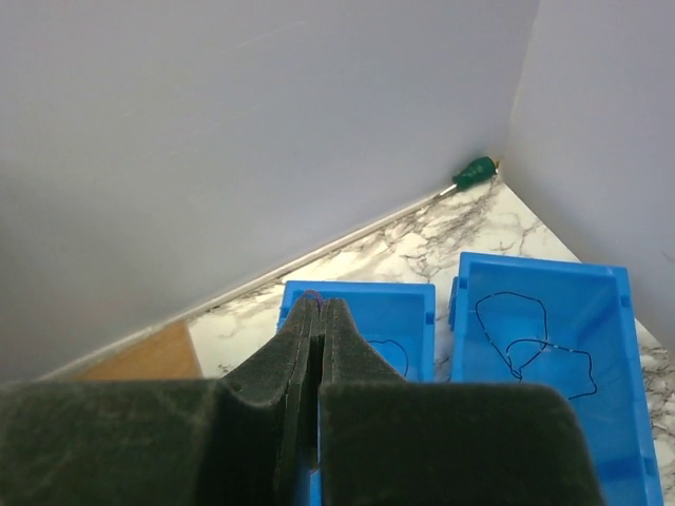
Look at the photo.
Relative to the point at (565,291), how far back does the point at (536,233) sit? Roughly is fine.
13 cm

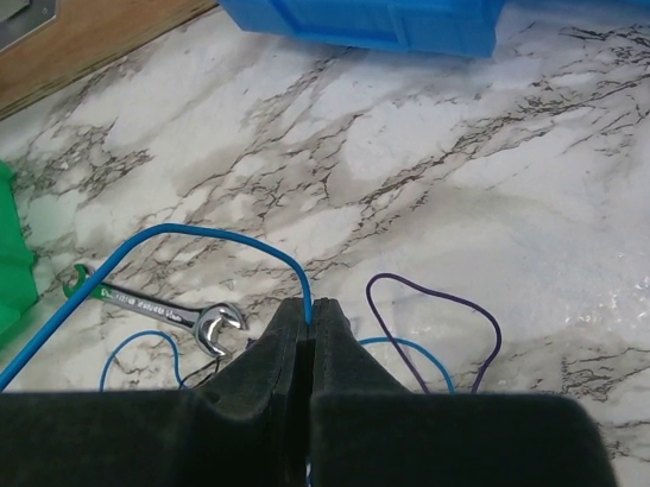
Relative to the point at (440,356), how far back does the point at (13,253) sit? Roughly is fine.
12 cm

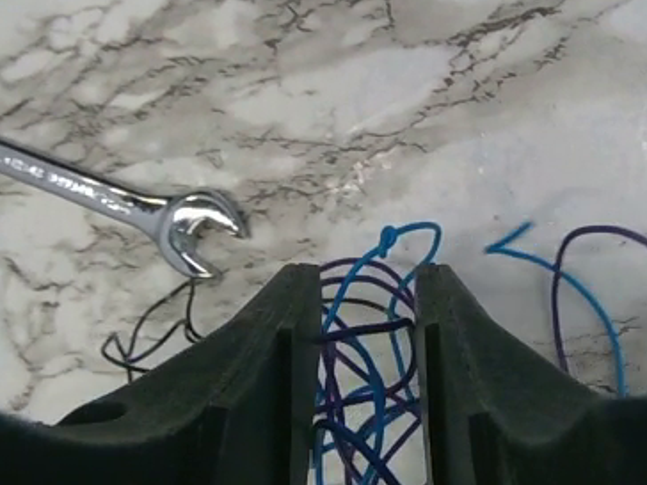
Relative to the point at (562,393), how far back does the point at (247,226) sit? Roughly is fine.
16 cm

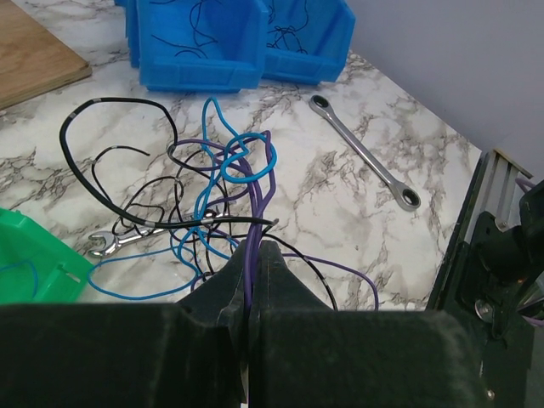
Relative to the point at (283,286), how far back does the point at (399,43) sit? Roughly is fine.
56 cm

